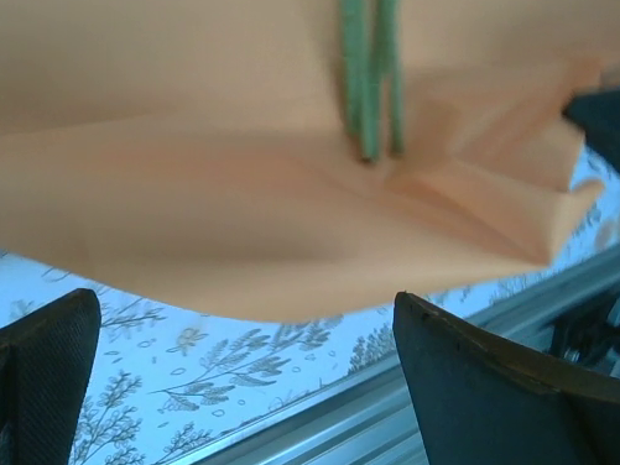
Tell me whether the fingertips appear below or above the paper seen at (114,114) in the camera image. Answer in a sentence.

The fingertips appear below the paper seen at (114,114) in the camera image.

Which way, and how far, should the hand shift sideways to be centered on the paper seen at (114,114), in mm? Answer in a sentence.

The left/right displacement of the paper seen at (114,114) relative to the tool tip is 47mm to the left.

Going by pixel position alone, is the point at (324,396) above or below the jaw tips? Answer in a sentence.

The point at (324,396) appears below the jaw tips in the image.

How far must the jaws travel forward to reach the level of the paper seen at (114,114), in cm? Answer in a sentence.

The axial distance from the jaws to the paper seen at (114,114) is 6.3cm.

